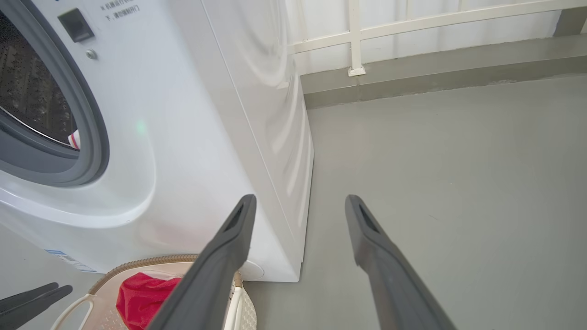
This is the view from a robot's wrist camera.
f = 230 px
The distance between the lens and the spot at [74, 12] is 157 mm.
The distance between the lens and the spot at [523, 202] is 400 mm.
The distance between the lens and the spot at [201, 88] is 170 mm.
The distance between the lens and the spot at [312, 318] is 356 mm.
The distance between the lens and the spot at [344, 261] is 411 mm.
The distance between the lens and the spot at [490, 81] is 693 mm.
